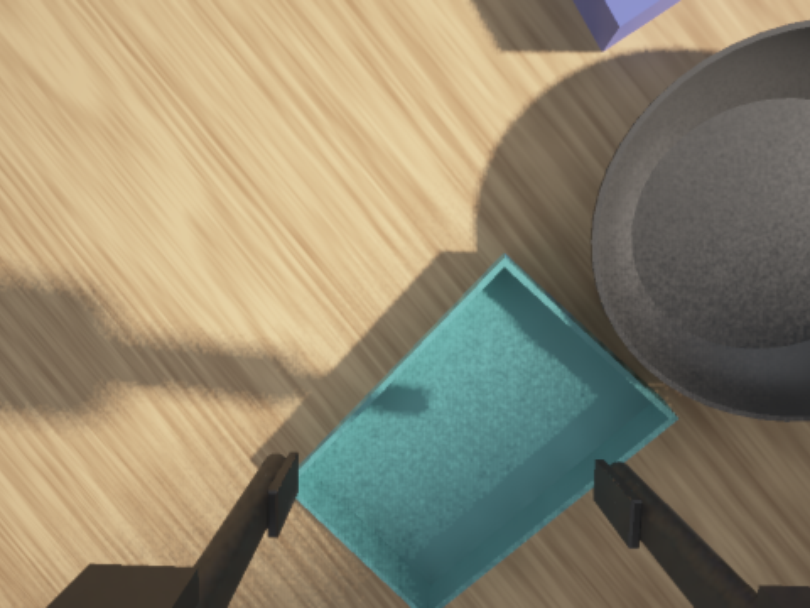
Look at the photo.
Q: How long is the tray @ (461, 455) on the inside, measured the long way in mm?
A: 106 millimetres.
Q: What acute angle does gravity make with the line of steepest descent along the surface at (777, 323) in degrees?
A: 90 deg.
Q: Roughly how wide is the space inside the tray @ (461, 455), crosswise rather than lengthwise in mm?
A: 65 millimetres.
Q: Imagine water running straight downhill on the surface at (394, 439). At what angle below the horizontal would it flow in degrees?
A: 0 deg.
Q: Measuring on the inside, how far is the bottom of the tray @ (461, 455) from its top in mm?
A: 15 millimetres.
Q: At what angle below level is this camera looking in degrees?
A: 75 deg.
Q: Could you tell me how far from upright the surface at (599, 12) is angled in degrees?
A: 0 deg.
